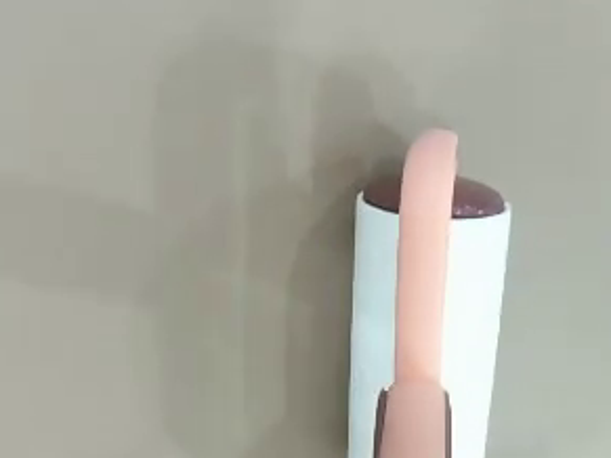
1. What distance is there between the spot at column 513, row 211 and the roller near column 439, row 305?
93 millimeters.
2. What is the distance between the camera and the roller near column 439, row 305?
185 millimeters.
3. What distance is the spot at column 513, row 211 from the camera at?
265 millimeters.
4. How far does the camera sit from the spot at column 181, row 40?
196 millimeters.
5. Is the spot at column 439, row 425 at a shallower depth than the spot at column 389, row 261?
Yes.
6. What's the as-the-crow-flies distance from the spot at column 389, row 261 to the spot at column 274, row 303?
43 millimeters.
